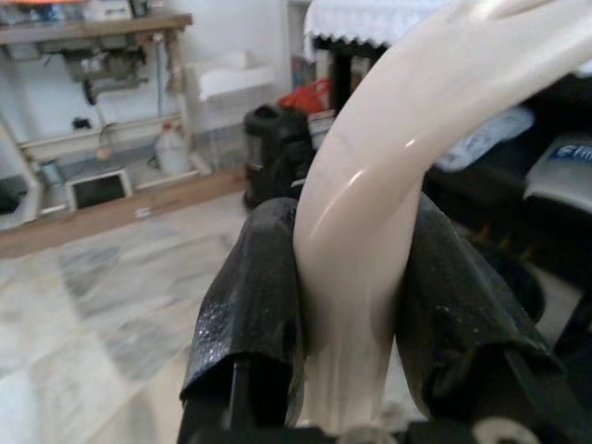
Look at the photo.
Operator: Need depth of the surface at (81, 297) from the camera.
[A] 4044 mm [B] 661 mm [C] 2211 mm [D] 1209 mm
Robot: [D] 1209 mm
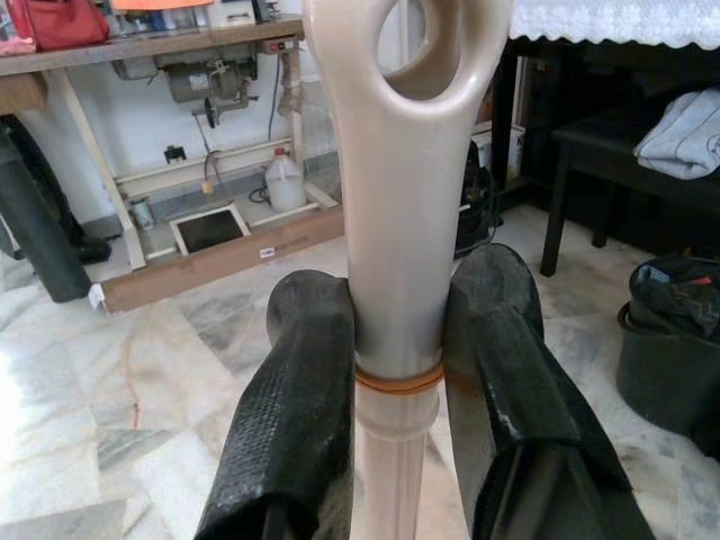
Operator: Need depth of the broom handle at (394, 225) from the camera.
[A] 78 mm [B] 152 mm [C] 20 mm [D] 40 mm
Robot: [A] 78 mm
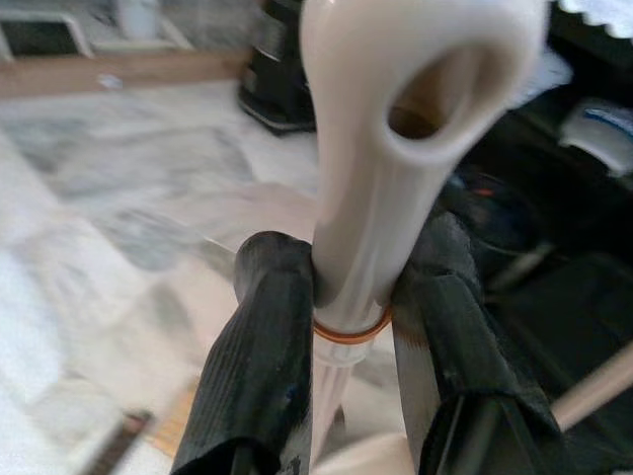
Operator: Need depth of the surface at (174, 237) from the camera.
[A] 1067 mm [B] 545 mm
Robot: [A] 1067 mm
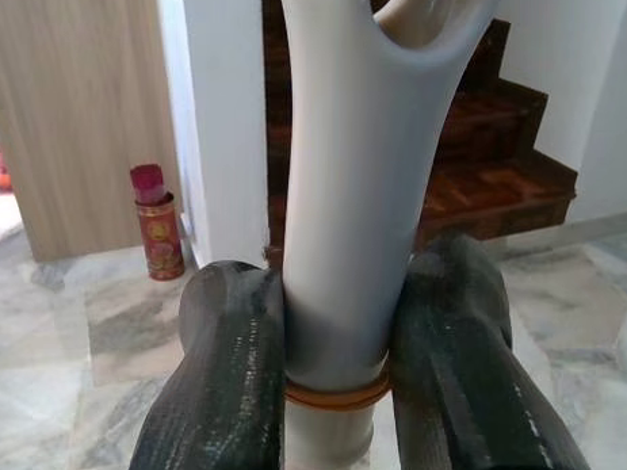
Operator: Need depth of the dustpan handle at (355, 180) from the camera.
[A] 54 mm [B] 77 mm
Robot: [B] 77 mm
